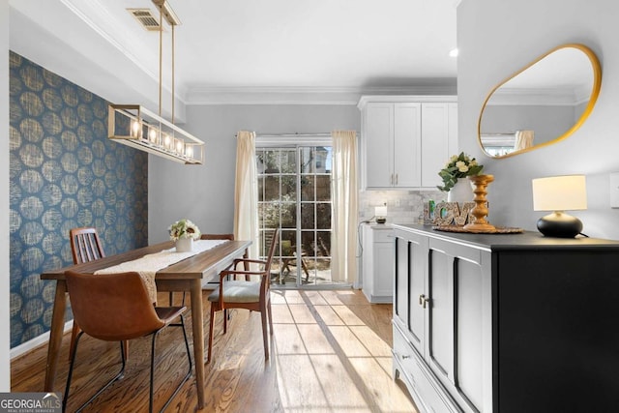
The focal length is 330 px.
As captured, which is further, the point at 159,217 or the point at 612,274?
the point at 159,217

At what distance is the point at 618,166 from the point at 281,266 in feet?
12.7

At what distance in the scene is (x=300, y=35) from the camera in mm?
3082

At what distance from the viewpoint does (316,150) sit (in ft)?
15.0

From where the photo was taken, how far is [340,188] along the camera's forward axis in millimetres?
4414

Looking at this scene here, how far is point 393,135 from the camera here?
13.4 ft

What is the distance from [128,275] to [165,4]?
199 centimetres

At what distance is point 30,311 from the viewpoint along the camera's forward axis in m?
2.62

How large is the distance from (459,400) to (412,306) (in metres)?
0.59

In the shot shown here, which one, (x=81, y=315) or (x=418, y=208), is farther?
(x=418, y=208)

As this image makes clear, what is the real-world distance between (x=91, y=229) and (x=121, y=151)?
1.54 metres

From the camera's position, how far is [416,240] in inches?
68.4

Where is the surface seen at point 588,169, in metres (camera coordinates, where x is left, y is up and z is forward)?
(-1.08, 0.14, 1.27)

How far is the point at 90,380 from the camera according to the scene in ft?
7.08

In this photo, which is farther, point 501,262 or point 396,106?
point 396,106

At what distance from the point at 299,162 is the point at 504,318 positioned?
372cm

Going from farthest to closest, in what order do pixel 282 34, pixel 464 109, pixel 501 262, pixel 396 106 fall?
pixel 396 106, pixel 282 34, pixel 464 109, pixel 501 262

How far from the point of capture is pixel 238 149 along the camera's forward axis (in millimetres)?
4391

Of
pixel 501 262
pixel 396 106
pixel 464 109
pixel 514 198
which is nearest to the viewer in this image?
pixel 501 262

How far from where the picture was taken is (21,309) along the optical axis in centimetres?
253

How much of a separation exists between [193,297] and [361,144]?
3.19 m

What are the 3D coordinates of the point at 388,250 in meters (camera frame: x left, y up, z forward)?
(-0.93, -0.51, 3.87)

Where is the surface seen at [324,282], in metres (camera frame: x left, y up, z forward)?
(-0.21, -1.07, 4.58)
